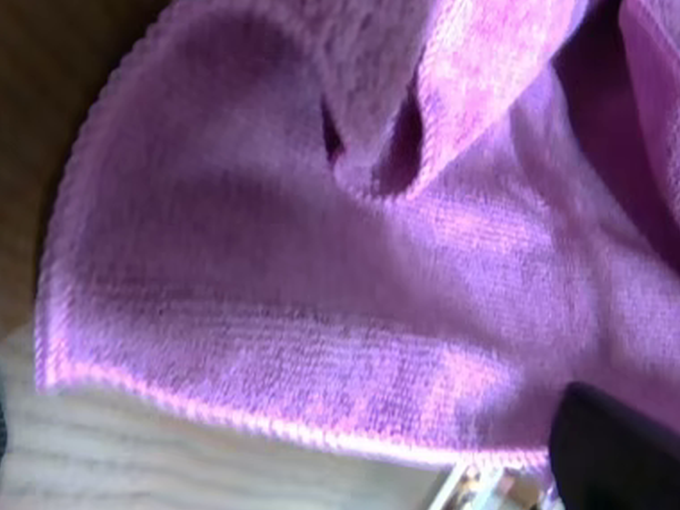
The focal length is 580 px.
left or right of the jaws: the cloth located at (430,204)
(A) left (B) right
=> B
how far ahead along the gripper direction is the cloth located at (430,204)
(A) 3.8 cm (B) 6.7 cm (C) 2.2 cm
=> B
